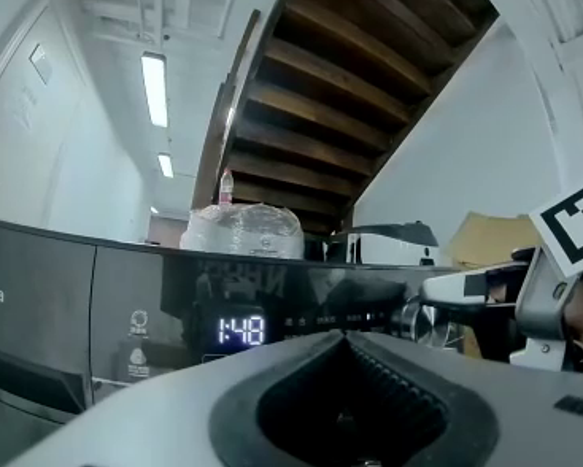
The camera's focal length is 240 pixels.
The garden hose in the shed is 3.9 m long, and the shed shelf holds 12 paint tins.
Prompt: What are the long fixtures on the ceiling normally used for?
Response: They are normally used to light up the room.

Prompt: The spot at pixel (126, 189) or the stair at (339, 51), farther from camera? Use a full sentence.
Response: Ranking the spot at pixel (126, 189) and the stair at (339, 51) by depth, the farther comes out as the spot at pixel (126, 189).

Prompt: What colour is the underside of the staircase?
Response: The underside of the staircase is dark brown.

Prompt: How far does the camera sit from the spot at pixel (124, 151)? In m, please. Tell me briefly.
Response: The depth of the spot at pixel (124, 151) is 3.0 metres.

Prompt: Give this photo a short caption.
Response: Appliance panel beneath a wooden staircase

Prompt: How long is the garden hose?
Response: 3.9 m

